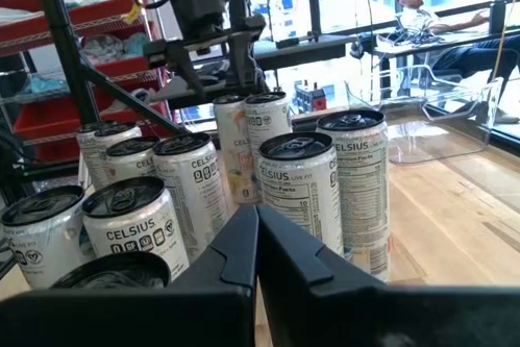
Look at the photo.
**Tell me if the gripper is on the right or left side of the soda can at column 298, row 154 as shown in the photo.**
left

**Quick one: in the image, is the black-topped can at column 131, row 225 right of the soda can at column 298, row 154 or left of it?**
left

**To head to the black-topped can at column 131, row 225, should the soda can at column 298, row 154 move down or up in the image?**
down

